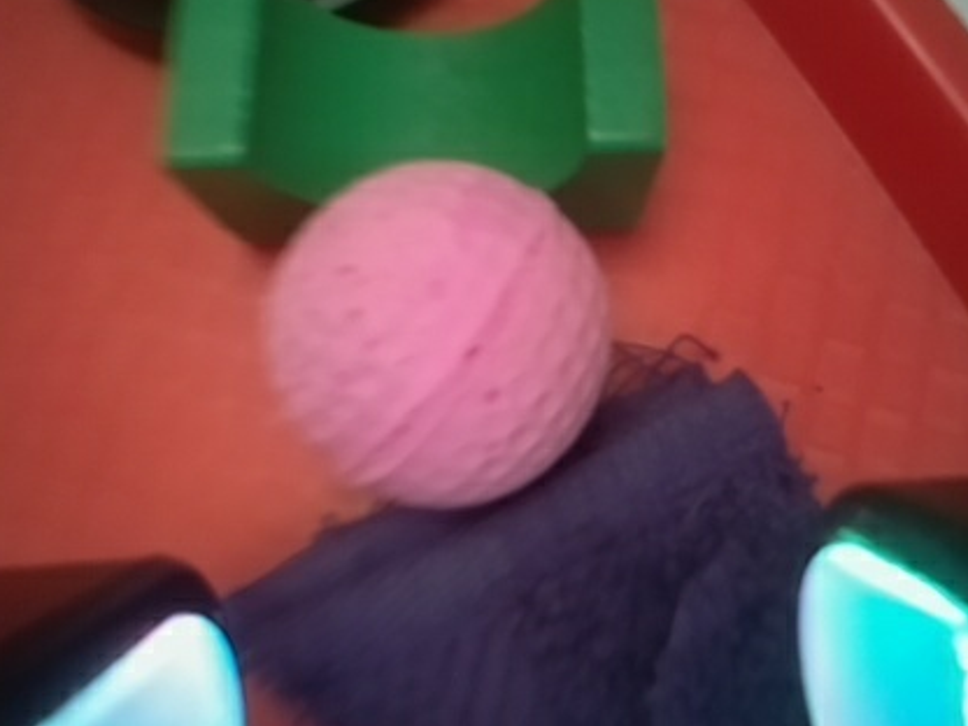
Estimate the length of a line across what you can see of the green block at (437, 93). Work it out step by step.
True span ≈ 6.4 cm
Endpoints: (166, 103), (666, 85)
Span in pixels = √((666 − 166)² + (103 − 85)²) = 500 px
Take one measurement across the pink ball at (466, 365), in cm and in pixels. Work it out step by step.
True span ≈ 4.1 cm
Endpoints: (329, 200), (551, 467)
Span in pixels = √((551 − 329)² + (467 − 200)²) = 347 px
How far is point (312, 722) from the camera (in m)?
0.098
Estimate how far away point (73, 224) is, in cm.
12.5
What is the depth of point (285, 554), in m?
0.111
